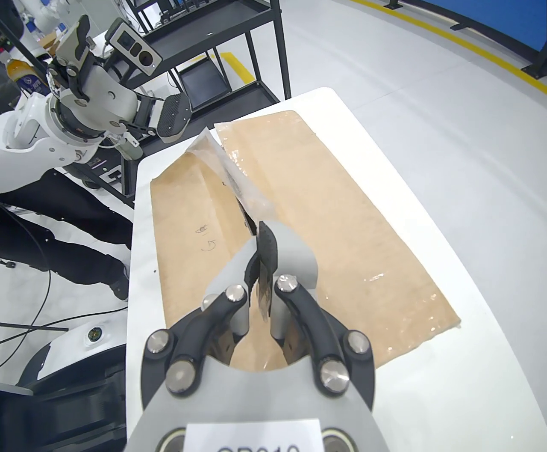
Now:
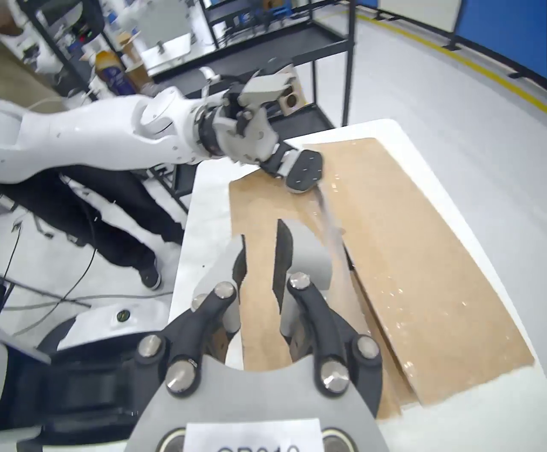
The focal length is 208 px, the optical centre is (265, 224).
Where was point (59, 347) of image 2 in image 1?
[39, 377]
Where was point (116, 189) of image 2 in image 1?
[59, 206]
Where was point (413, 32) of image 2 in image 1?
out of view
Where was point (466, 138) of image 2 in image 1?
[414, 95]
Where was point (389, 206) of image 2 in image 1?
[305, 178]
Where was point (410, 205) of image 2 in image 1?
[327, 173]
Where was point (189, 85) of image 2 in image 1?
hidden
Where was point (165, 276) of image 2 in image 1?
hidden
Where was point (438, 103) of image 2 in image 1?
[385, 64]
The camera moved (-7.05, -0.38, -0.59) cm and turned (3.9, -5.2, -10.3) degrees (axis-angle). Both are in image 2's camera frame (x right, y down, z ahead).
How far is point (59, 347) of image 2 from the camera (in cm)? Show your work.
In image 1: (39, 377)
Lens distortion: too large to triangulate
Estimated depth ≈ 63.8 cm
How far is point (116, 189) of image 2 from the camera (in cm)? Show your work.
In image 1: (59, 206)
Lens distortion: too large to triangulate
Estimated depth ≈ 75.3 cm
